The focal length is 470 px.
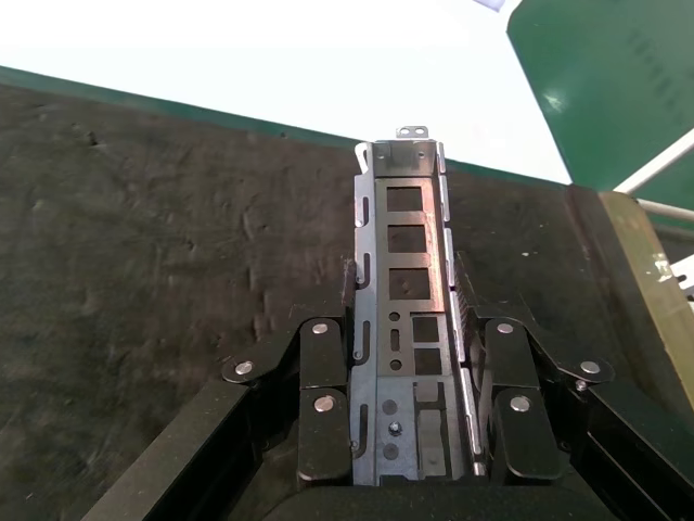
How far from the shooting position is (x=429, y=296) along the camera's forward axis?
5.81 inches

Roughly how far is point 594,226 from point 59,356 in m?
0.27

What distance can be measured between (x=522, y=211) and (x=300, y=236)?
0.443ft

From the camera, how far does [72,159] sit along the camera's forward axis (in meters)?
0.17

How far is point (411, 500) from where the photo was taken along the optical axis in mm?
68

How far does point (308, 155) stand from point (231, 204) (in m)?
0.05

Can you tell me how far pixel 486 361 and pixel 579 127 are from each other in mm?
1563

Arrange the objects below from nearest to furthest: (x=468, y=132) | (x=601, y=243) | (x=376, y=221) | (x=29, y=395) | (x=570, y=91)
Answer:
(x=29, y=395) < (x=376, y=221) < (x=601, y=243) < (x=468, y=132) < (x=570, y=91)

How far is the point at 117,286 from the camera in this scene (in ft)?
0.52

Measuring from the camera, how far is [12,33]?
251mm

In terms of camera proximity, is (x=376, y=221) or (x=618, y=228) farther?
(x=618, y=228)

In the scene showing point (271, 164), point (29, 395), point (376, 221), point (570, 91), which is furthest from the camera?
point (570, 91)

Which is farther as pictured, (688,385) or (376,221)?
(688,385)

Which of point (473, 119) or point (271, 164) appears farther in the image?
point (473, 119)

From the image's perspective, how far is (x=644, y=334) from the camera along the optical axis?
24.1 cm

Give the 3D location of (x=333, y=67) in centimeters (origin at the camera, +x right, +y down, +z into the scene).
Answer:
(-1.0, -15.2, 37.6)

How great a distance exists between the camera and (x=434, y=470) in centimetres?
11.6

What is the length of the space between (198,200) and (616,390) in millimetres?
154

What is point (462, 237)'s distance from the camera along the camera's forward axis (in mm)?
232

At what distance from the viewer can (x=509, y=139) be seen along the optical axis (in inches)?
18.17

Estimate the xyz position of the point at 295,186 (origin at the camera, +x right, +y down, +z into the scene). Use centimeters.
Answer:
(-2.2, -3.2, 20.9)

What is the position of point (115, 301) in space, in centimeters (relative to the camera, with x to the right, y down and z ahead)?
(-7.4, 1.3, 15.5)

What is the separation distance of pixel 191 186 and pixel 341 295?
0.285ft
